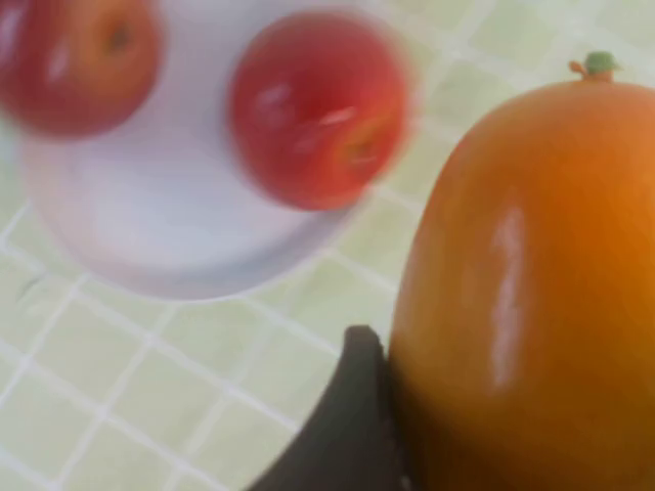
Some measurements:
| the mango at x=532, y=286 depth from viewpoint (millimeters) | 80 |
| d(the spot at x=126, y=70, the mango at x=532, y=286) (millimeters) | 251 |
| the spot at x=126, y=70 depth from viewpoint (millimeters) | 284 |
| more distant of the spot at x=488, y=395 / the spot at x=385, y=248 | spot at x=385, y=248 |
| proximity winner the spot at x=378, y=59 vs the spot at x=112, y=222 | spot at x=378, y=59 |
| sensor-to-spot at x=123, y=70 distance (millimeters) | 281 |
